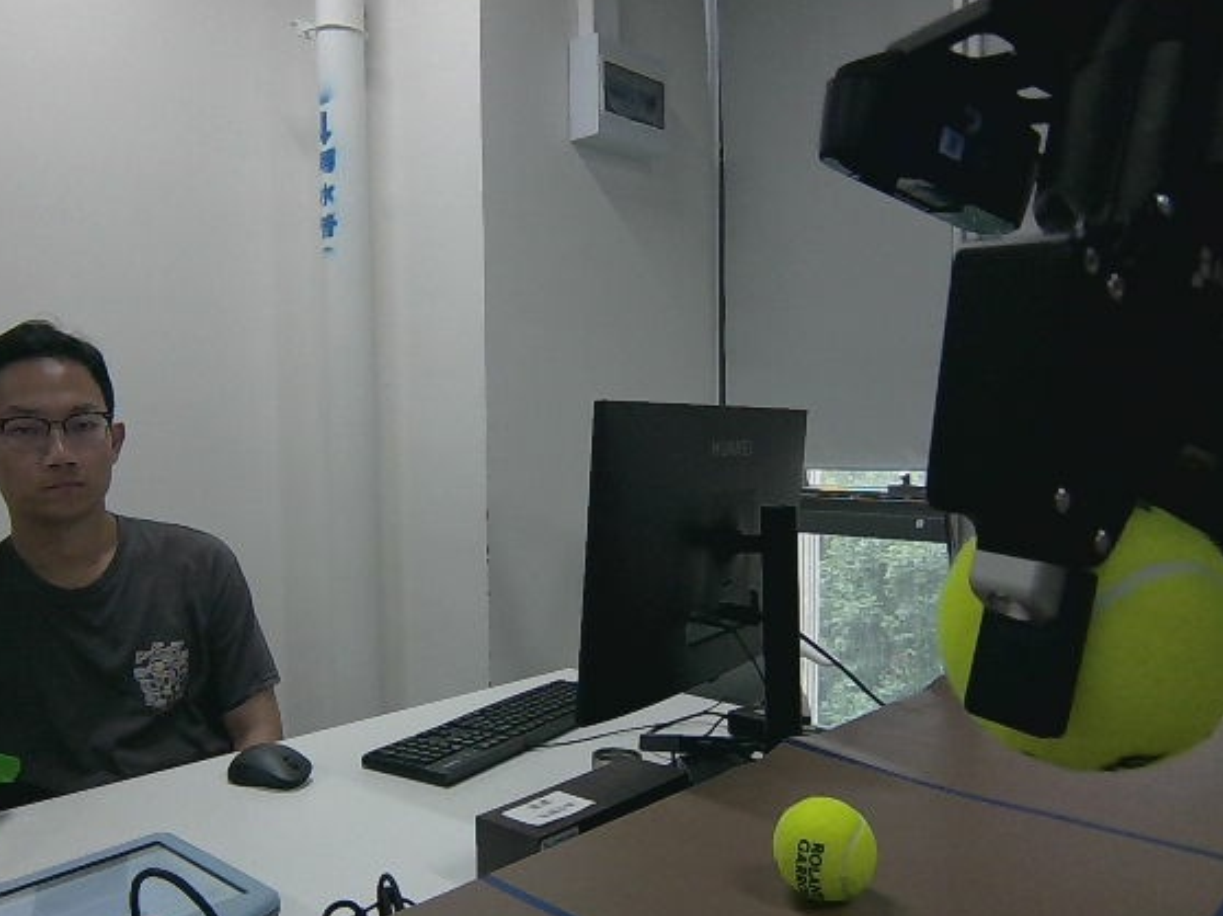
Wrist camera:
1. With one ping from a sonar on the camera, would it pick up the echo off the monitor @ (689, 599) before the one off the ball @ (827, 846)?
no
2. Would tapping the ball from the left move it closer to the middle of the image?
no
